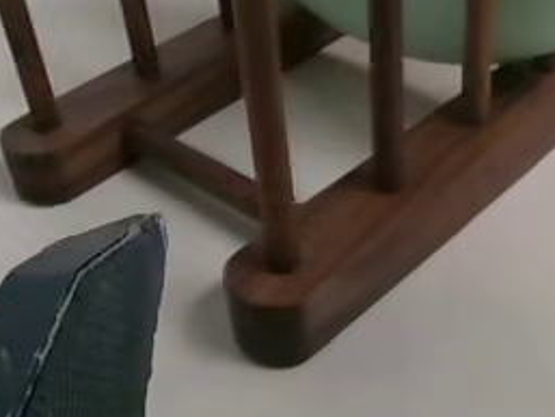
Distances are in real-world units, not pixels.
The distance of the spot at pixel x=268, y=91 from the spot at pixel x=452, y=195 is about 7.1 cm.
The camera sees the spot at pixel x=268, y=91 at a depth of 15.9 cm.
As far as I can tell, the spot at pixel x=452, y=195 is 21.0 cm from the camera.
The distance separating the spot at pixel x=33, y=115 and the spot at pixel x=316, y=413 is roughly 11.9 cm.
